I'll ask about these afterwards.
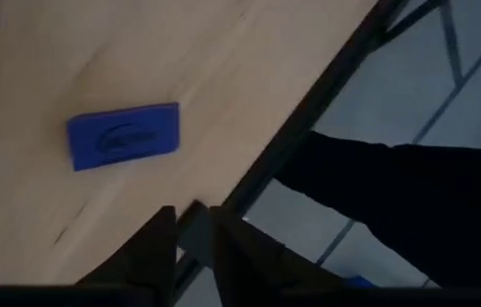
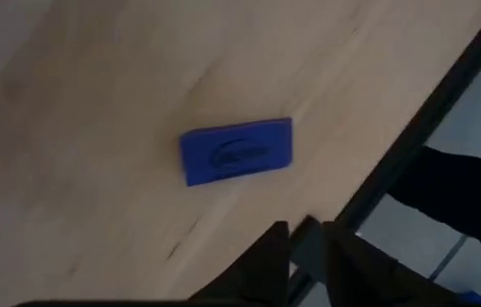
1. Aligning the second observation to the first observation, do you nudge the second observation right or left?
left
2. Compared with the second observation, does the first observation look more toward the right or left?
right
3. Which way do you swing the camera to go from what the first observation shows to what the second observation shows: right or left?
left
